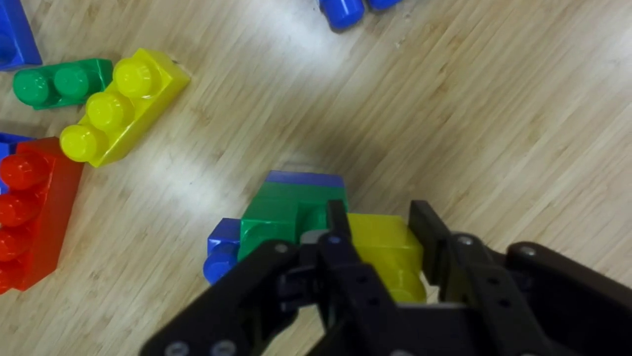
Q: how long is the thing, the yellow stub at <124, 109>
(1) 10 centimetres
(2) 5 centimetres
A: 1
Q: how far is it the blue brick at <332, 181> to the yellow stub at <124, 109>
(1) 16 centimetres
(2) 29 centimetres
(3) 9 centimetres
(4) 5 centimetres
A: 1
